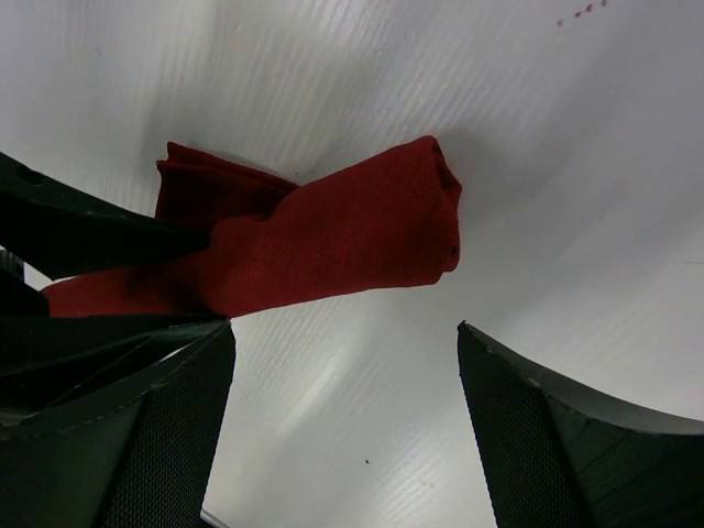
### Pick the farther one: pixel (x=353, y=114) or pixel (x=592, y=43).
pixel (x=353, y=114)

